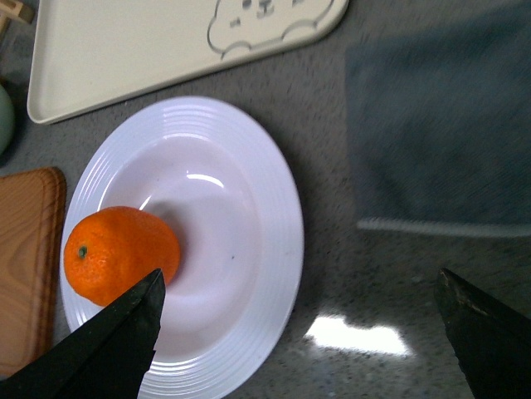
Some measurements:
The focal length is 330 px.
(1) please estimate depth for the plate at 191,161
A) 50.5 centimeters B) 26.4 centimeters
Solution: B
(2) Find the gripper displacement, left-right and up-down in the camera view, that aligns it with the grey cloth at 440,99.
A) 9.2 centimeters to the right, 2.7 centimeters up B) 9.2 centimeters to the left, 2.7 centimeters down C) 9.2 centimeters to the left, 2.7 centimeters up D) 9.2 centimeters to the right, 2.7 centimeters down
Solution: A
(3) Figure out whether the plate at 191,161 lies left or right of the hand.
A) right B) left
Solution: B
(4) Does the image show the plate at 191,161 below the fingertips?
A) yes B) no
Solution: B
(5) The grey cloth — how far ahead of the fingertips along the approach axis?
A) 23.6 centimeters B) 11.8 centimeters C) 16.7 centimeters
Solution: B
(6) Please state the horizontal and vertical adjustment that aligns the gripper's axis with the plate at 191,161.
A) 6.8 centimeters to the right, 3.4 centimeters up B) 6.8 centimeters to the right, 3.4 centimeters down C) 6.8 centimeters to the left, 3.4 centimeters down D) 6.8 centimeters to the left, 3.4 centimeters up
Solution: C
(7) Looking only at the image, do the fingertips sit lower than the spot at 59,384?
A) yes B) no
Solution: B
